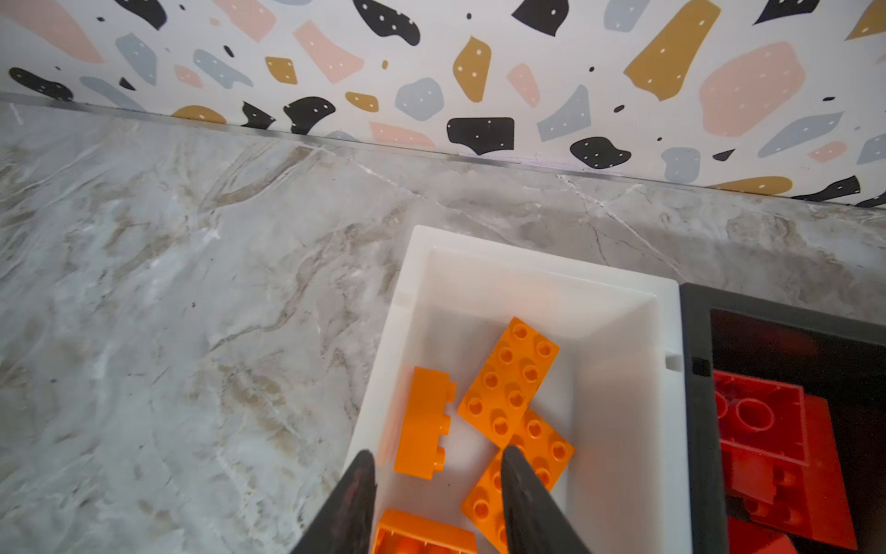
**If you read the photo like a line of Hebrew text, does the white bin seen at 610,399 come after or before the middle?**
Before

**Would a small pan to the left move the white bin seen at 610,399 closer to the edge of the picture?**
Yes

